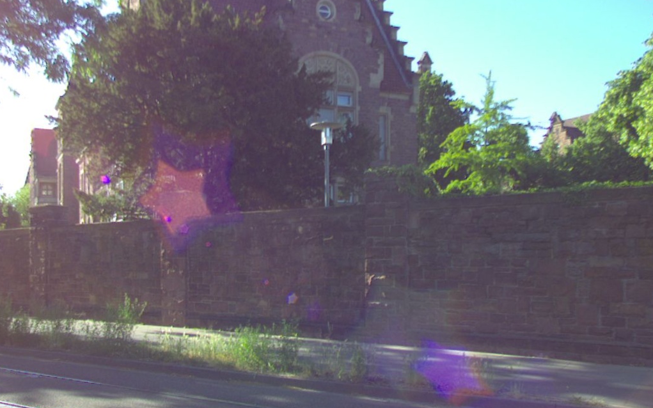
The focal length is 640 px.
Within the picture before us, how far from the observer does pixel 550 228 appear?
9589 millimetres

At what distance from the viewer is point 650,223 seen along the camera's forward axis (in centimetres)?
902

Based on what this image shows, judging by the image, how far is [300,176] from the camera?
1961 centimetres

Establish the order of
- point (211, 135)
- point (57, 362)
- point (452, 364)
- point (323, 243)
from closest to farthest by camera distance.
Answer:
point (452, 364), point (57, 362), point (323, 243), point (211, 135)

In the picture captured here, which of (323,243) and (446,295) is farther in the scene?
(323,243)

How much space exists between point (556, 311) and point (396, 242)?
8.23 ft

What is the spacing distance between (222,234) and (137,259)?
8.02 feet

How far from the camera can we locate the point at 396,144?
39069mm

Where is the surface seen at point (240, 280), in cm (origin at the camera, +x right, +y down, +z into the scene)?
(-166, 143, 1216)

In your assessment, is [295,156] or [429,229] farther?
[295,156]

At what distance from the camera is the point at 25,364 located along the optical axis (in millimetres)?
9260

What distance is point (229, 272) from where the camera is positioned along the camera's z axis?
12363 millimetres

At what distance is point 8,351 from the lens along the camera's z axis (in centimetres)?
1016

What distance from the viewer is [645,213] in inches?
356

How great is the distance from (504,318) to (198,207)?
658cm

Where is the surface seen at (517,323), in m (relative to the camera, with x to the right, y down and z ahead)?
(2.73, 1.70, 9.68)

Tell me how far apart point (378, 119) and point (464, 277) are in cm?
2456

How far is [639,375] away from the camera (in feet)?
26.8

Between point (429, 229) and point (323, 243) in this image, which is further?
point (323, 243)

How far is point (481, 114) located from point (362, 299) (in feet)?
129

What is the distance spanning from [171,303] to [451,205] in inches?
239

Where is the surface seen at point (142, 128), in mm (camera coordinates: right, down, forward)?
(-5968, -2384, 20312)

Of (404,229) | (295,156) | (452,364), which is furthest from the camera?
(295,156)
